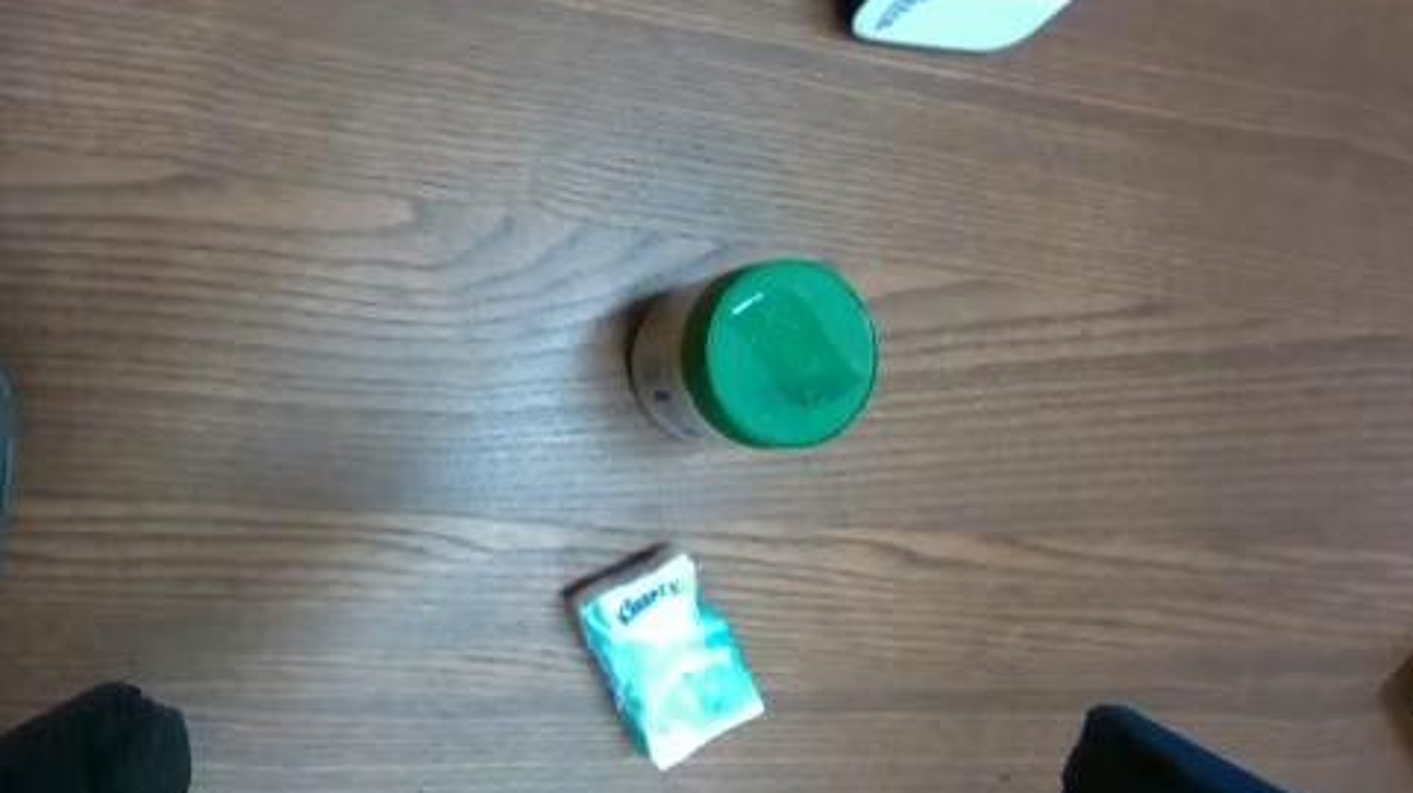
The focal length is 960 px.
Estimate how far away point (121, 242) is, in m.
0.346
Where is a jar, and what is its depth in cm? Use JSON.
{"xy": [759, 342], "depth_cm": 32.1}
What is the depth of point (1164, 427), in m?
0.475
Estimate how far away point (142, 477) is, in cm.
34.8
